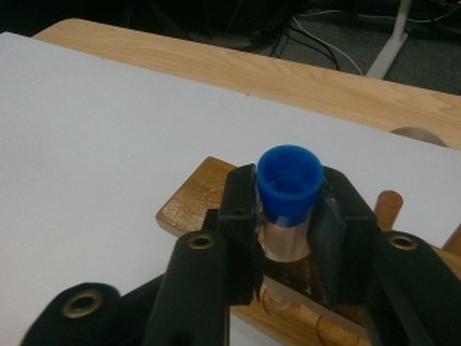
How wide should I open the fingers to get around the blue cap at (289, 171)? 1.6 cm
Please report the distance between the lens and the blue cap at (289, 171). 9.1 cm
